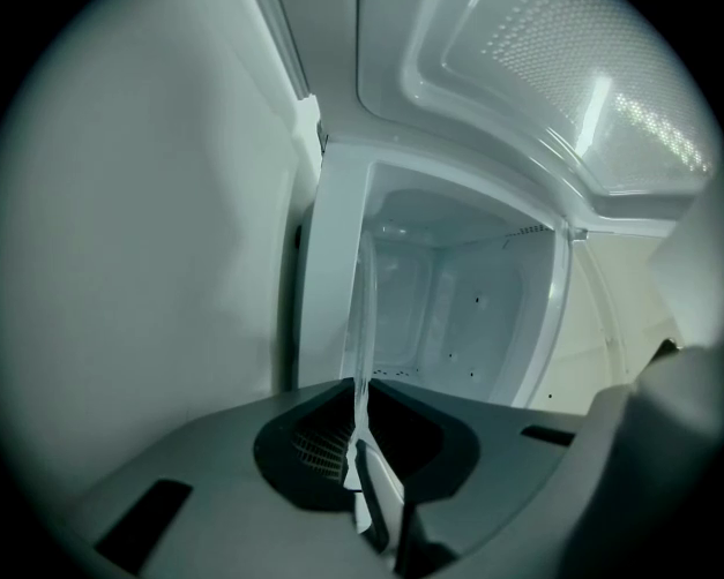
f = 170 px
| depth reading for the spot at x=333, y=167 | 0.085 meters |
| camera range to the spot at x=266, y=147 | 0.061 meters |
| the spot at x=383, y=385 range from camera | 0.089 meters |
